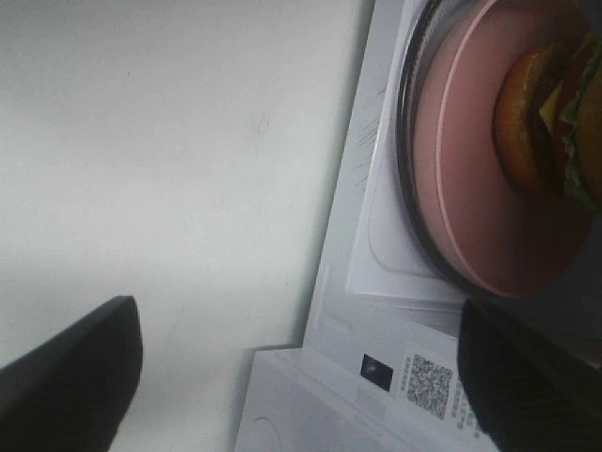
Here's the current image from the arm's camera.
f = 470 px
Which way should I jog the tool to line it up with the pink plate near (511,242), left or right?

right

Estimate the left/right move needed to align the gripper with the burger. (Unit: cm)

right by 15.1 centimetres

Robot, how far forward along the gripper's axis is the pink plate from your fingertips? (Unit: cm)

about 19.9 centimetres

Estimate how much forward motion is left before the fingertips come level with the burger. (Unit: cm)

about 18.1 centimetres

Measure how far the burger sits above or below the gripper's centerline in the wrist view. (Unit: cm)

up by 2.7 centimetres

